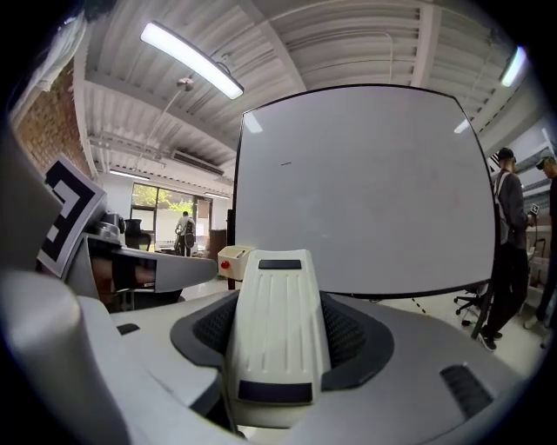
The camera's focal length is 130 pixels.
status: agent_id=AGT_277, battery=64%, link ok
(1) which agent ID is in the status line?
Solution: The agent ID is AGT_277.
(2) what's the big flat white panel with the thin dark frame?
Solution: a whiteboard
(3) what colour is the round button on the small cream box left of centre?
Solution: red
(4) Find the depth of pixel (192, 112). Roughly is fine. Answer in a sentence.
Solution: Seen from the camera, pixel (192, 112) lies at a depth of 1.5 meters.
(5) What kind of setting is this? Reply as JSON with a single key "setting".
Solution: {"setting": "indoor lab or workshop"}
